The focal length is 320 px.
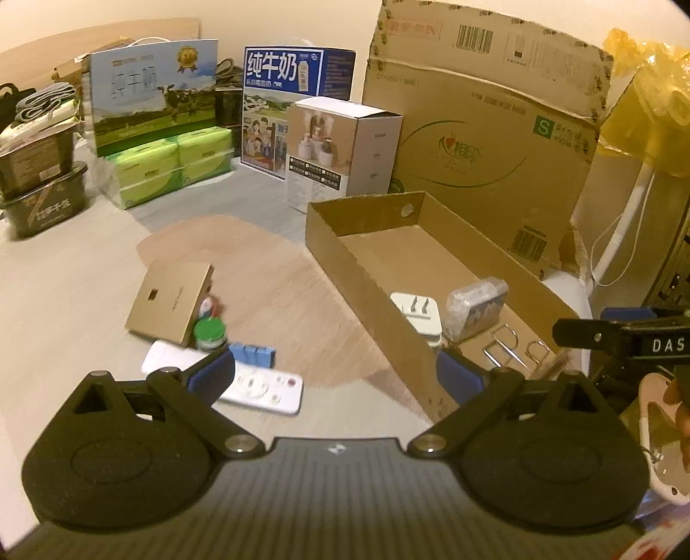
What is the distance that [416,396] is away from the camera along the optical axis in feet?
0.916

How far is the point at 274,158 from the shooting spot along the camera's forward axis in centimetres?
62.8

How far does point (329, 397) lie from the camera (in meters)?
0.274

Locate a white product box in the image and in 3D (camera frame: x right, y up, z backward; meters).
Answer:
(345,150), at (0.012, 0.171, -0.430)

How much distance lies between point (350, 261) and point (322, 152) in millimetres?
204

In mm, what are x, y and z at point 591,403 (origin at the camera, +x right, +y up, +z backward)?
(71, -37, -63)

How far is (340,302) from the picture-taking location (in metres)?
0.374

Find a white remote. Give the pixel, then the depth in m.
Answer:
(258,390), 0.257 m

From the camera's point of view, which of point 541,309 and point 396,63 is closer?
point 541,309

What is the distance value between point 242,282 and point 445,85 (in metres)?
0.415

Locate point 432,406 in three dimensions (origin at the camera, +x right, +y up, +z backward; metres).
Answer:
(0.085, -0.119, -0.259)

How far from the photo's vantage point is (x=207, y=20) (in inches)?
51.43

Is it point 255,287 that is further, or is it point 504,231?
point 504,231

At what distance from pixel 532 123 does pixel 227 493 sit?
507 mm

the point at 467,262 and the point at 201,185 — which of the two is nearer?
the point at 467,262

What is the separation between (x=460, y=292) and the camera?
327mm

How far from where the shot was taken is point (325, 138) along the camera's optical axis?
1.446ft

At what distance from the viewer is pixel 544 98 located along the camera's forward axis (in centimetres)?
33.5

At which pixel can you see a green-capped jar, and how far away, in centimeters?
(210,334), 27.4 centimeters

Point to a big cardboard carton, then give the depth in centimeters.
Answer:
[487, 142], 42.1 centimeters

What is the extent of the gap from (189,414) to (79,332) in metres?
0.328

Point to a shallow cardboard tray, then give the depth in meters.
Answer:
(357,280), 0.336 meters

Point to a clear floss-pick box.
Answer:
[474,308]
